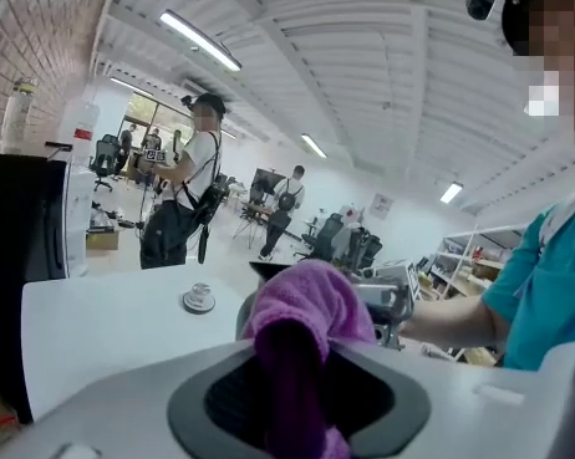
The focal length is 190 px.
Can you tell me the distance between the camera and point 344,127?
3529 mm

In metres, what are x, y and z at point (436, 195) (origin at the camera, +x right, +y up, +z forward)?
(3.579, 0.878, 3.857)

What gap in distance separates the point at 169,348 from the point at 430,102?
3086 mm

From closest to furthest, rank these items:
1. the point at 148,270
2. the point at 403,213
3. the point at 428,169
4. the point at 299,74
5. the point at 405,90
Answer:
1. the point at 148,270
2. the point at 405,90
3. the point at 299,74
4. the point at 428,169
5. the point at 403,213

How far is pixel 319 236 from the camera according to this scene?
3887mm

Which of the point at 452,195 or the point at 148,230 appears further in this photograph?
the point at 452,195

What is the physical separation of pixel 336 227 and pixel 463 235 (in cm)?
243.6

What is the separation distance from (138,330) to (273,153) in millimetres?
5423

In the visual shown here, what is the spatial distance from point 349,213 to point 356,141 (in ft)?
5.498

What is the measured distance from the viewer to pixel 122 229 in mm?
2159

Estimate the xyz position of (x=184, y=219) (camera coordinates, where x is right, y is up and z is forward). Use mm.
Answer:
(-611, 67, 1045)

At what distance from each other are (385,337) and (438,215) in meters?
4.978

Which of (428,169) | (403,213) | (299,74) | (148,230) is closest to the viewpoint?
(148,230)

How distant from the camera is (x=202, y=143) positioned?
0.949 metres

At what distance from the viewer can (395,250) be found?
4.109 meters

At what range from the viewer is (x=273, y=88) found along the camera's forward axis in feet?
10.126

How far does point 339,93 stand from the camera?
2536mm

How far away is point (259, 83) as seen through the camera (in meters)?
3.036

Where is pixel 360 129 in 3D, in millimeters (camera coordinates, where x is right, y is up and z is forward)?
(1390, 1943, 3323)

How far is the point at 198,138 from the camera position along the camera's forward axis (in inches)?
36.93

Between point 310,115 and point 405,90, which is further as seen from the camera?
point 310,115

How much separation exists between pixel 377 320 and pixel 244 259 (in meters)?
2.794

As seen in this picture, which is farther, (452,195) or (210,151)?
(452,195)
